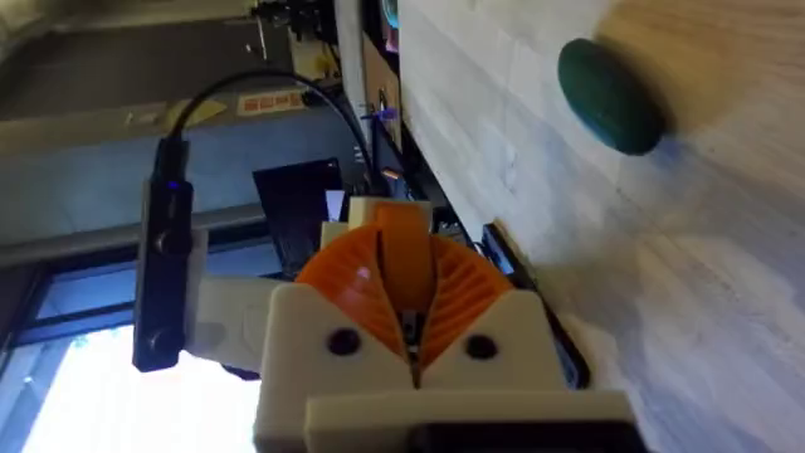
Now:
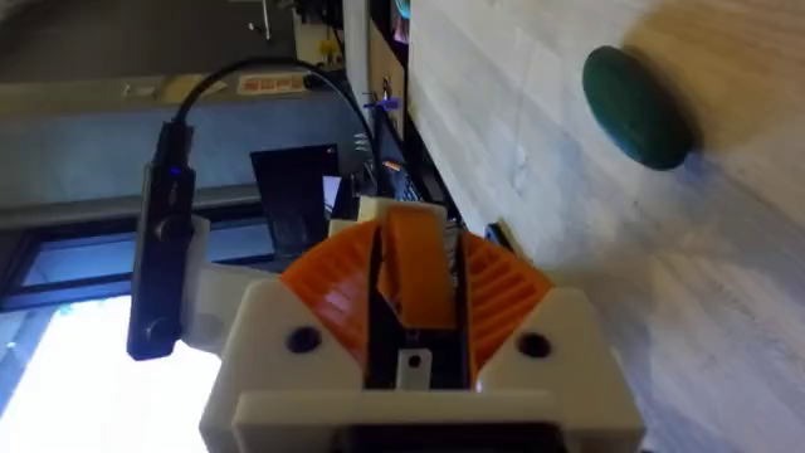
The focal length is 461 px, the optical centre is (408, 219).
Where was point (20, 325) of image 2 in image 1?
[36, 359]
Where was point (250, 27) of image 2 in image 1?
[247, 48]
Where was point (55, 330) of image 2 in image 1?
[71, 361]
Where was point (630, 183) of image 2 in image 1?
[611, 170]
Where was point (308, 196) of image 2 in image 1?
[312, 212]
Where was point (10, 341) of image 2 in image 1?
[27, 376]
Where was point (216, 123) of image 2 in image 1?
[218, 146]
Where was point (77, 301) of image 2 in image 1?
[91, 331]
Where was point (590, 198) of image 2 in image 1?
[576, 189]
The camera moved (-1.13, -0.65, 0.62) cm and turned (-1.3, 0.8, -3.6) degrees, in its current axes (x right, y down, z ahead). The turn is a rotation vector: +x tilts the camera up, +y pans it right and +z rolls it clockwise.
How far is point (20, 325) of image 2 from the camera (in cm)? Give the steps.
In image 1: (36, 359)
Lens distortion: small
With the camera's turn undone = (36, 359) rotated by (1.3, -0.8, 3.6) degrees = (20, 325)
Parallax in x = 20 - 20 = 0 px, too small to triangulate
Depth by eye ~ 293.4 cm
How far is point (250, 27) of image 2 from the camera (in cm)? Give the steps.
In image 1: (247, 48)
Lens distortion: small
With the camera's turn undone = (247, 48) rotated by (1.3, -0.8, 3.6) degrees = (250, 25)
Parallax in y = 25 - 27 = -2 px, too small to triangulate
Depth by eye ~ 425.1 cm
